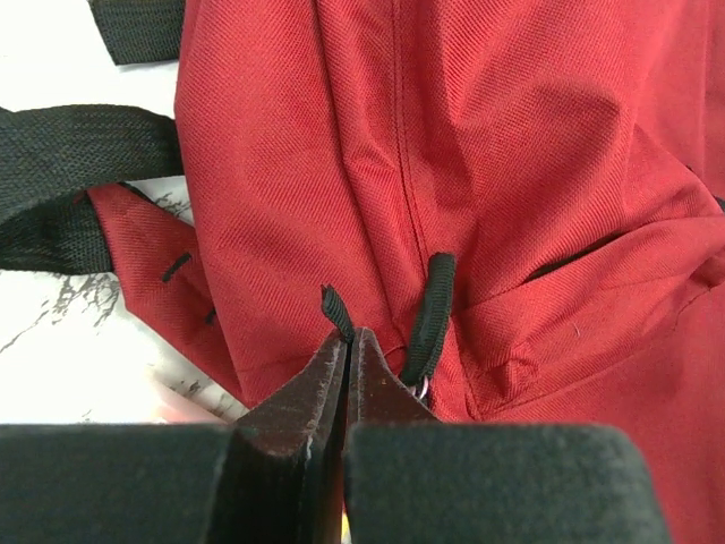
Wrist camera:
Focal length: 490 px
sensor-to-surface at [0, 435] distance: 3.4 centimeters
sensor-to-surface at [31, 166] distance: 14.0 centimeters
sensor-to-surface at [305, 125] distance: 16.8 centimeters
sensor-to-surface at [70, 111] distance: 14.7 centimeters
sensor-to-surface at [232, 372] distance: 19.5 centimeters
sensor-to-surface at [356, 150] distance: 16.9 centimeters
